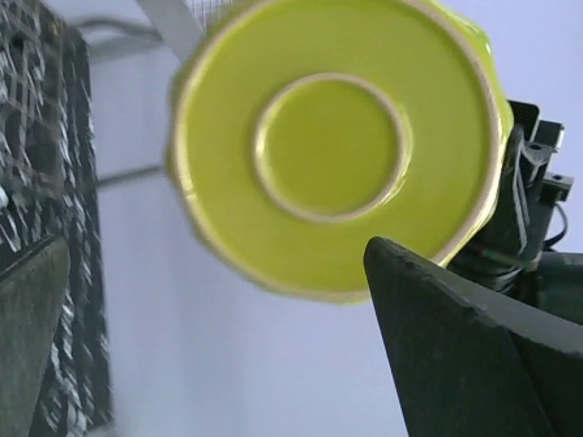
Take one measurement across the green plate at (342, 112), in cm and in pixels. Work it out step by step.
Actual size ~ 16.9 cm
Edges: (185, 201), (492, 62)
Size in pixels = sqrt((492 - 185)**2 + (201 - 62)**2) = 337 px
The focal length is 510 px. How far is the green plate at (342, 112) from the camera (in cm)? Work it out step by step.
Distance = focal length * actual size / size in pixels = 510 * 16.9 / 337 = 25.6 cm
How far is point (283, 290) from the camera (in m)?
0.27
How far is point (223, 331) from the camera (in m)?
0.85
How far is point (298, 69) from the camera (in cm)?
26.3
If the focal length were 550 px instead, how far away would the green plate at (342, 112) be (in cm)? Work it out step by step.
Distance = focal length * actual size / size in pixels = 550 * 16.9 / 337 = 27.6 cm
